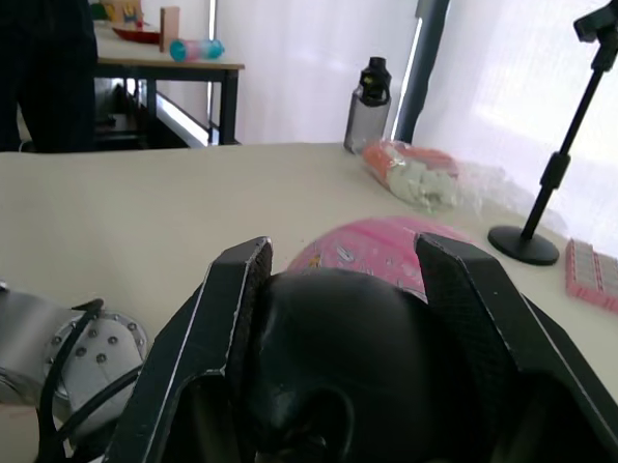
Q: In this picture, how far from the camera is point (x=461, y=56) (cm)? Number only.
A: 96
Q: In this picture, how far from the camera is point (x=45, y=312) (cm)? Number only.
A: 26
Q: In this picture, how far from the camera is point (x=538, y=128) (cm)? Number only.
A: 83
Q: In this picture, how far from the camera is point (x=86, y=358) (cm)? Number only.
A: 24
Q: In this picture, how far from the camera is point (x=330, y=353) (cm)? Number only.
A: 6
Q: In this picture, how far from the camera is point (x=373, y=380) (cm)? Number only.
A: 6
